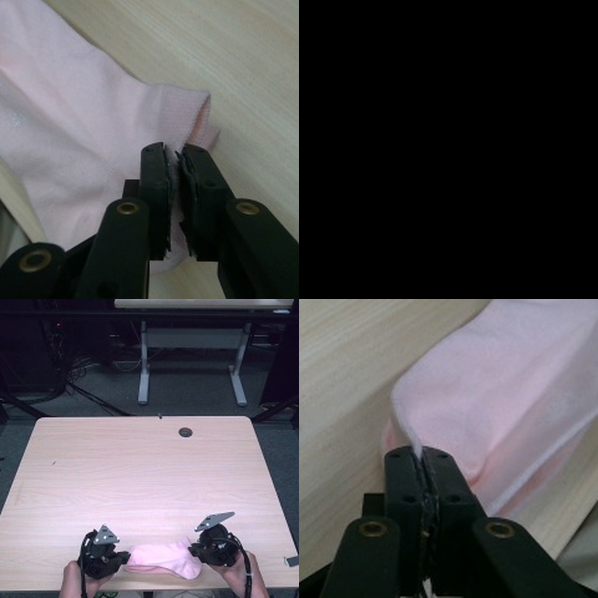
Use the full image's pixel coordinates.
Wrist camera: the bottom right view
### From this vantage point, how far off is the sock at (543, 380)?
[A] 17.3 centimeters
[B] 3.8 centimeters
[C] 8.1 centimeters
A

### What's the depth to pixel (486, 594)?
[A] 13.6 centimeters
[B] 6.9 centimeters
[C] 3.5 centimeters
B

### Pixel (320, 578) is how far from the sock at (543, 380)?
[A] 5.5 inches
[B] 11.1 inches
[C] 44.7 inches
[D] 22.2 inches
A

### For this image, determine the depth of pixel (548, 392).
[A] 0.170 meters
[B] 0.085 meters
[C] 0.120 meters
A

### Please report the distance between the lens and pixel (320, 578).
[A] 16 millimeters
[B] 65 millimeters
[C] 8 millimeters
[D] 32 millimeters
B

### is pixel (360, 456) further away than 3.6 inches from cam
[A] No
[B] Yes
B

